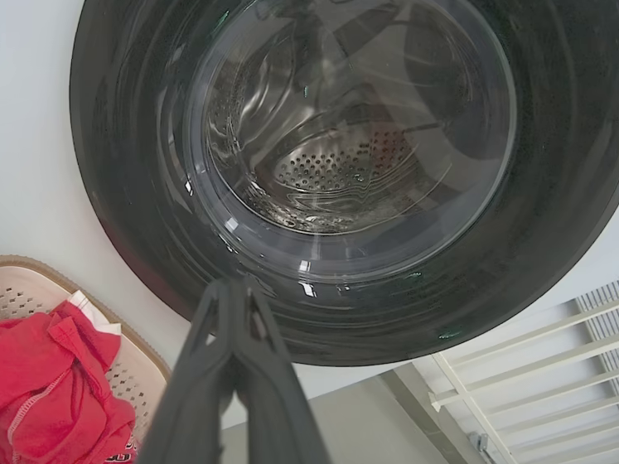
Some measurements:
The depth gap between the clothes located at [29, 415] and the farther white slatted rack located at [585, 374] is 103 centimeters.
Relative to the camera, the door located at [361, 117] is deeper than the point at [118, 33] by 11 centimeters.
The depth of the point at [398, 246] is 44 centimeters.
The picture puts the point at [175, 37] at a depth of 29 centimeters.
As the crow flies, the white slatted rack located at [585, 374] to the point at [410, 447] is 56 centimeters.
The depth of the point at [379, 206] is 43 centimeters.
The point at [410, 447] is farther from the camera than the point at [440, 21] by 104 centimeters.
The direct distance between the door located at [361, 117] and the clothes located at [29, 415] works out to 38 centimeters.
